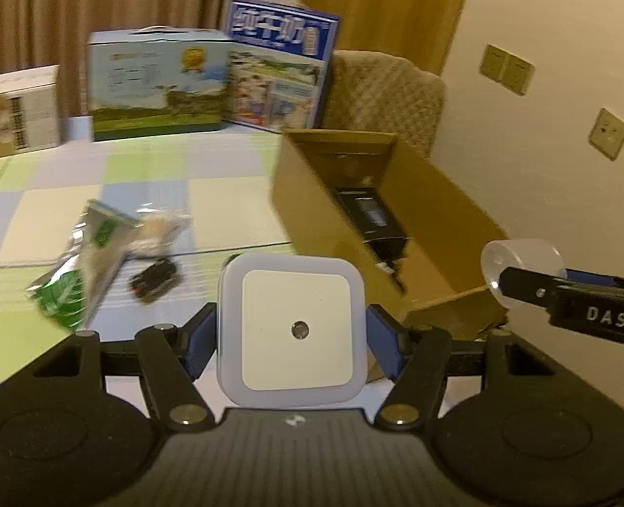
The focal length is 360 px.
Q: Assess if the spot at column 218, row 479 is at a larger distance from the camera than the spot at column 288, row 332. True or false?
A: false
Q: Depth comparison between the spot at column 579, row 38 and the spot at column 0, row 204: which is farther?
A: the spot at column 579, row 38
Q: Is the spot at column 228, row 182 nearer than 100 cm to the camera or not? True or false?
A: true
